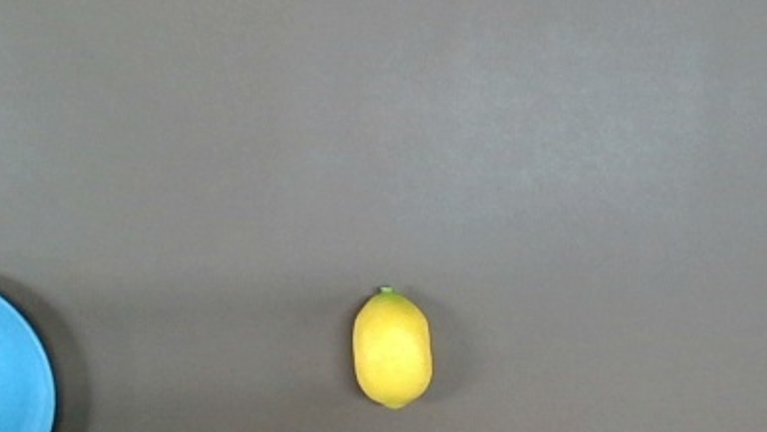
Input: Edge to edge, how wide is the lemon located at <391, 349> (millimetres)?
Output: 61 millimetres.
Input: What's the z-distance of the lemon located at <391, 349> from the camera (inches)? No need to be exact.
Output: 22 inches.
